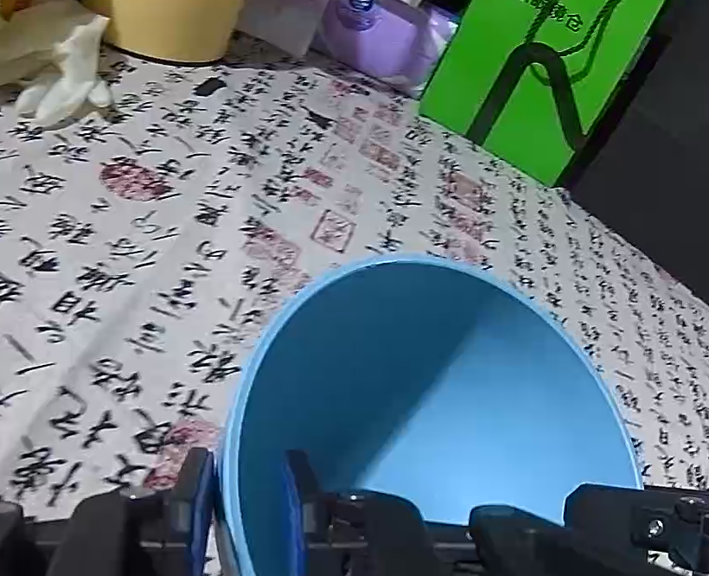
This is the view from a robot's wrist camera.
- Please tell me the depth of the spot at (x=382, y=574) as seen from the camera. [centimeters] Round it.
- 8 cm, roughly.
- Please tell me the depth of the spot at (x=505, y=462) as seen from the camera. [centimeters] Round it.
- 23 cm, roughly.
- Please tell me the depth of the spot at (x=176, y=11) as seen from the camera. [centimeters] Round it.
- 49 cm, roughly.
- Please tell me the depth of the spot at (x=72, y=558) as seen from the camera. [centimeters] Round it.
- 7 cm, roughly.
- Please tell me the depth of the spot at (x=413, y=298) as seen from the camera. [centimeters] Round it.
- 22 cm, roughly.
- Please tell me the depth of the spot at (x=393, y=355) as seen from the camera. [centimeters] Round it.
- 23 cm, roughly.
